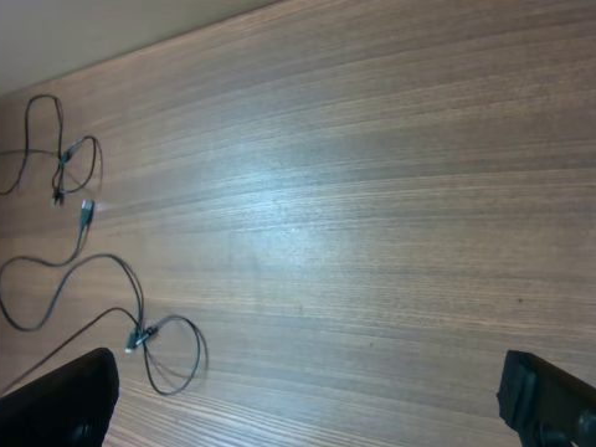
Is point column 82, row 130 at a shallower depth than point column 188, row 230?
no
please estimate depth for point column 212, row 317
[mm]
540 millimetres
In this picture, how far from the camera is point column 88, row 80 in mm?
677 millimetres
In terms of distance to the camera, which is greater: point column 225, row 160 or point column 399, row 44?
point column 225, row 160
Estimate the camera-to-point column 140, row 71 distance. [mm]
617 millimetres
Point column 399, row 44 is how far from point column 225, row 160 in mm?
256 millimetres
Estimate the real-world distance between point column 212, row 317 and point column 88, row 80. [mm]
452 millimetres
